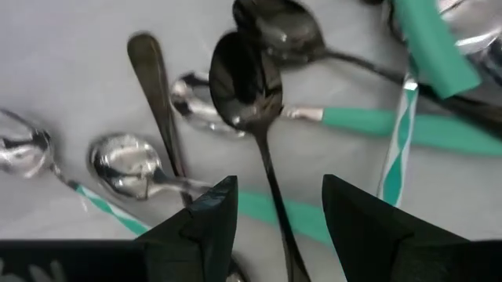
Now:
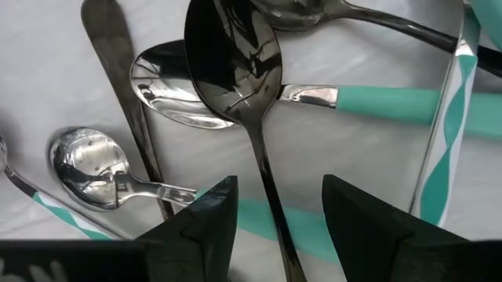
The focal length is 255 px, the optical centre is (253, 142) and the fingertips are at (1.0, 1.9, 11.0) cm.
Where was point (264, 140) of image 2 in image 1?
[268, 146]
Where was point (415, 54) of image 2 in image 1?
[377, 86]
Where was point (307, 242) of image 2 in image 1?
[304, 226]
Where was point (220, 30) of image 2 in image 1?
[238, 64]
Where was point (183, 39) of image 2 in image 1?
[209, 68]
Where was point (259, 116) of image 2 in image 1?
[265, 127]
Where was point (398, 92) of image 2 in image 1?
[366, 113]
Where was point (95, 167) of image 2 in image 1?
[127, 165]
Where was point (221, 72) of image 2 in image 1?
[237, 94]
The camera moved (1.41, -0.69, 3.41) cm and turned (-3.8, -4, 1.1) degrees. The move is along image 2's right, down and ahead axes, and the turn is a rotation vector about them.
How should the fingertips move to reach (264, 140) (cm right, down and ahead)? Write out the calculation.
Same point in image 1: (268, 146)
Lens distortion: small
With the camera's turn undone = (268, 146) rotated by (3.8, 4, -1.1) degrees = (286, 129)
Shift in x = 286 − 264 = 22 px
Pixels from centre = 286 − 253 = 33 px
Depth = (focal length × move right − pixels from centre × move ahead) ÷ shift = (255 × 1.41 − 33 × 3.41) ÷ 22 = (359.55 − 112.53) ÷ 22 = 247.02 ÷ 22 = 11.2 cm
Right of the camera = (x − centre x) × depth ÷ focal length = (264 − 253) × 11.2 ÷ 255 = 0.5 cm
Down from the camera = (y − centre y) × depth ÷ focal length = (140 − 142) × 11.2 ÷ 255 = -0.1 cm
From the fingertips = (right, down, depth) − fingertips = (0.5, -0.1, 11.2) − (1.0, 1.9, 11.0) = (-0.5, -2.0, 0.2) cm
Is that point where the fingertips would close? no
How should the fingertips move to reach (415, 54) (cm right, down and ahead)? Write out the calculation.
Same point in image 1: (377, 86)
Lens distortion: small, but there's too little parallax to triangulate reliably
Depth by eye ≈ 10.5 cm
Right of the camera ≈ 6.8 cm
Down from the camera ≈ -3.7 cm
From the fingertips = (right, down, depth) − fingertips = (6.8, -3.7, 10.5) − (1.0, 1.9, 11.0) = (5.8, -5.6, -0.5) cm
Is that point where the fingertips would close? no
